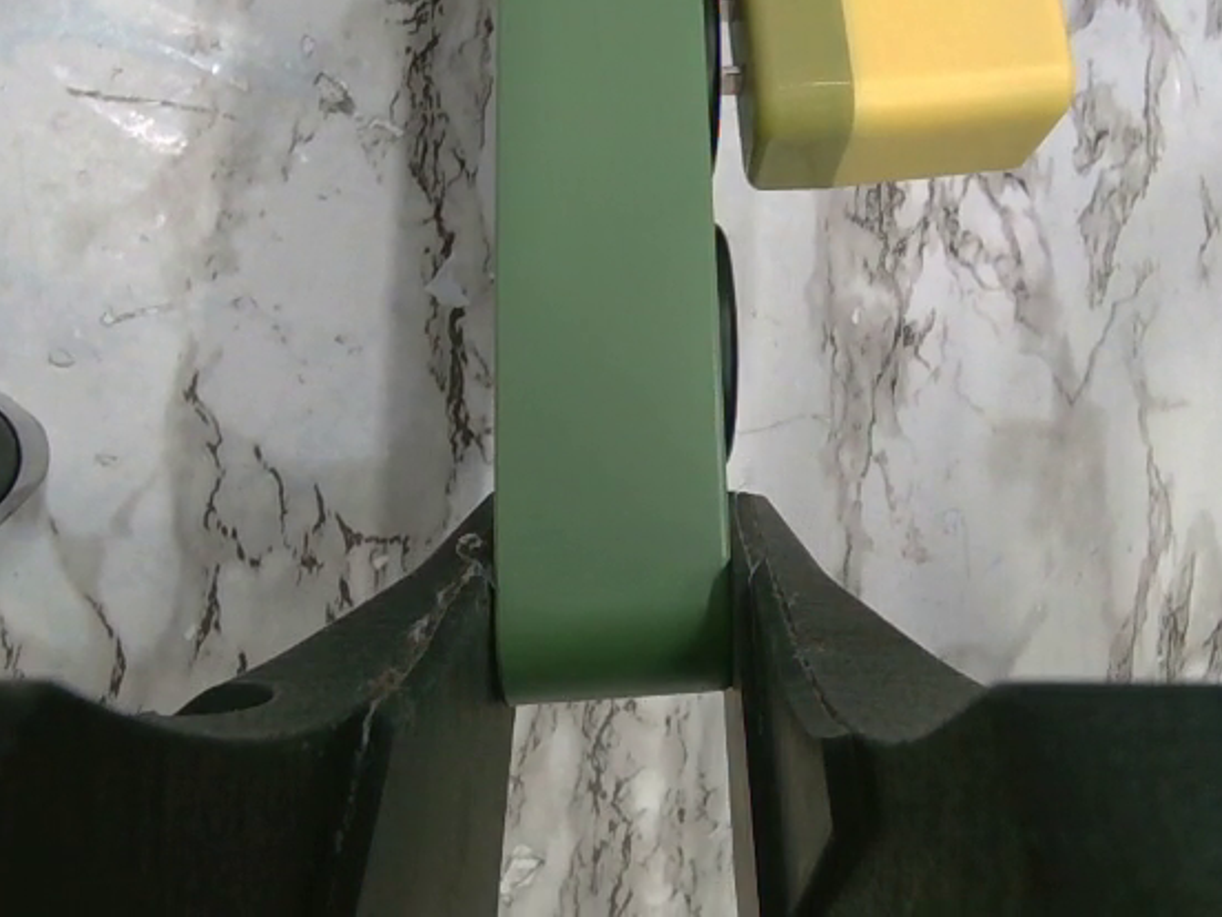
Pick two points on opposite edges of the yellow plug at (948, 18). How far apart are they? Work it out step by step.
Actual size ~ 4.8 cm
Opposite edges: (734, 39), (1064, 7)
Size in pixels = sqrt((1064 - 734)**2 + (39 - 7)**2) = 332 px
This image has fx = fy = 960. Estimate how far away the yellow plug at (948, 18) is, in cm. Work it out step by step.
Distance from the camera = focal length * actual size / size in pixels = 960 * 4.8 / 332 = 13.9 cm
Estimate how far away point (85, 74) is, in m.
0.167
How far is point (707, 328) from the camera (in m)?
0.121
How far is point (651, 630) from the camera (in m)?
0.114
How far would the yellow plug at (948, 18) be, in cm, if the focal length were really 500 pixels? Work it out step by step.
Distance from the camera = focal length * actual size / size in pixels = 500 * 4.8 / 332 = 7.2 cm
